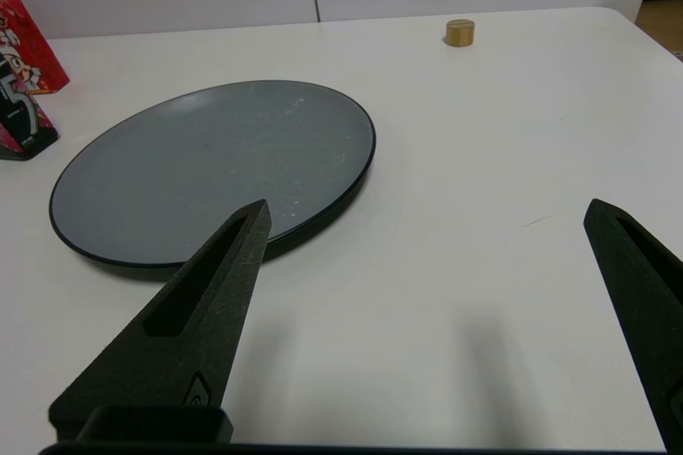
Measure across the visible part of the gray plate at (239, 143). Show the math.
Real size ≈ 21.9 cm
Edges: (50, 210), (373, 133)
Size in the image = sqrt((373 - 50)^2 + (210 - 133)^2) = 332 px
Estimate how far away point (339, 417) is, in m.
0.175
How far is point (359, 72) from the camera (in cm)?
43.4
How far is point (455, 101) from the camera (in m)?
0.376
